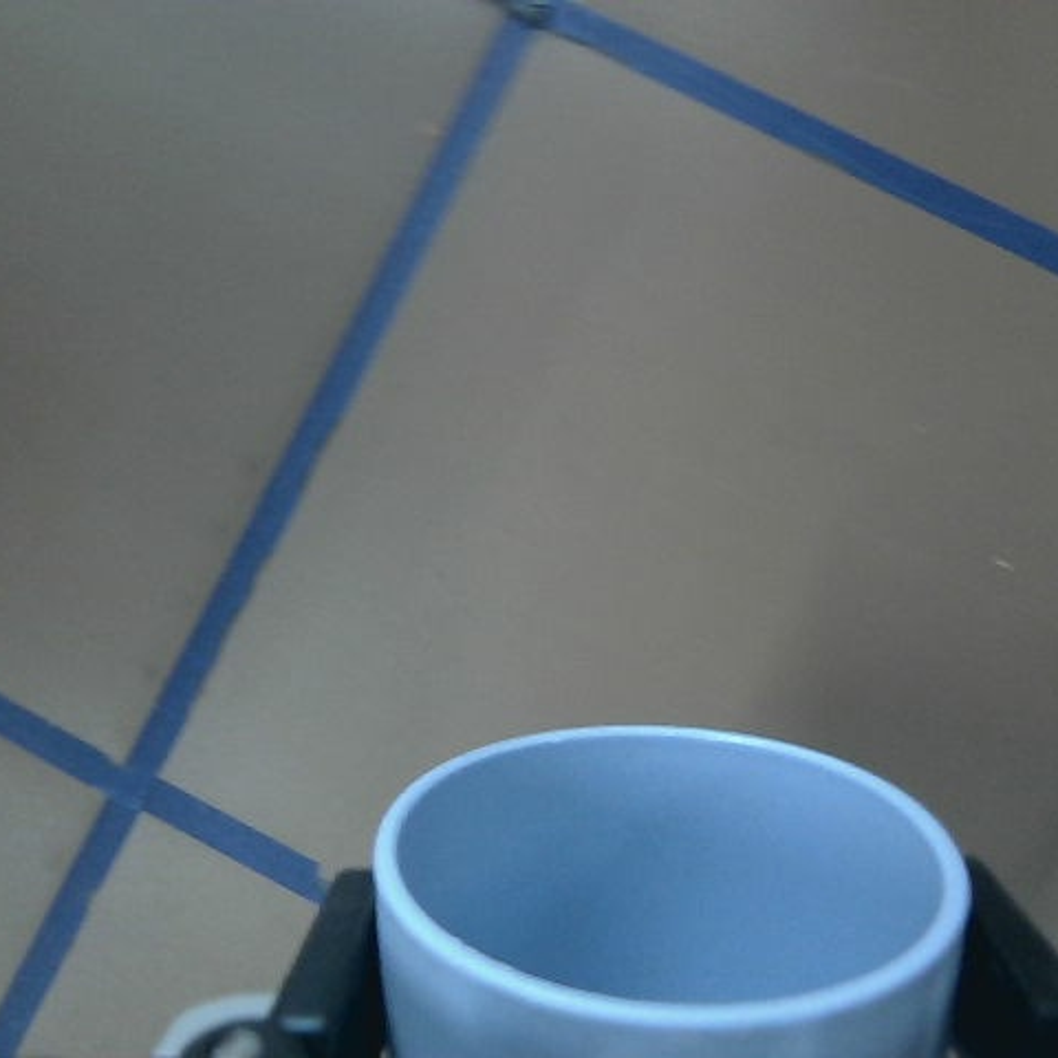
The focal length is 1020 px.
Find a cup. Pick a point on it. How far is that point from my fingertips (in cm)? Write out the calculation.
Where the fingertips would meet: pixel (653, 900), depth: about 16.0 cm
Cup: pixel (600, 891), depth: about 16.6 cm
Forward = object depth - fingertip depth = 16.6 - 16.0 = 0.6 cm
Right of the fingertips: about -0.8 cm
Down from the fingertips: about 0.0 cm
Distance = sqrt(forward^2 + right^2 + down^2) = sqrt(0.6^2 + (-0.8)^2 + 0.0^2) = 1.0 cm
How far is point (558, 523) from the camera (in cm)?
27.4
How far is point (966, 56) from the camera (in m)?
0.27
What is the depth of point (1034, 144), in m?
0.27
